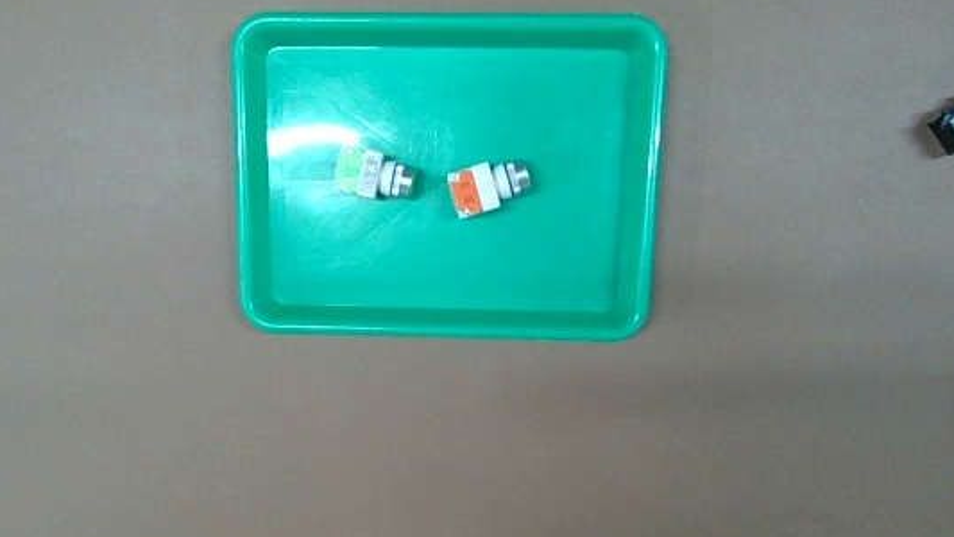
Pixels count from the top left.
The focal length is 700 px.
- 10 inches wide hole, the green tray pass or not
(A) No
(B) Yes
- (A)
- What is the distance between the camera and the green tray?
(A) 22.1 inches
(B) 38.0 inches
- (A)
